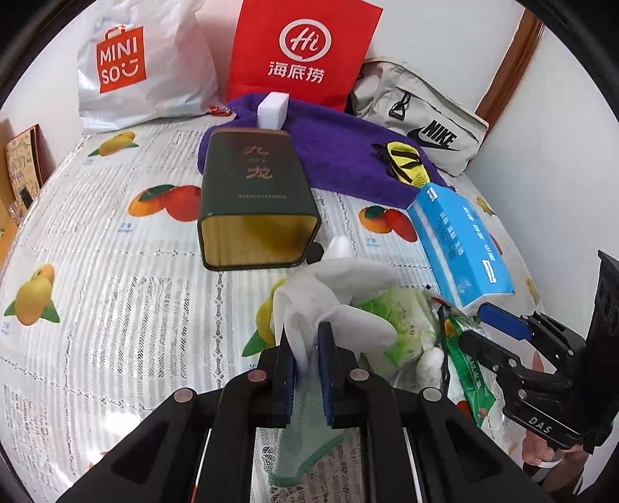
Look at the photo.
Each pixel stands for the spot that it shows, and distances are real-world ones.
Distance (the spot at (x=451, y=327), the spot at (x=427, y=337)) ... 4.0 centimetres
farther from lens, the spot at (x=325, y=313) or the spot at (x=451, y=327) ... The spot at (x=451, y=327)
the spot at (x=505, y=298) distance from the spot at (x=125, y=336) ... 36.2 centimetres
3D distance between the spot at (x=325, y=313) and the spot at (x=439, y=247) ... 19.6 centimetres
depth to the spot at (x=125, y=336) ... 12.7 centimetres
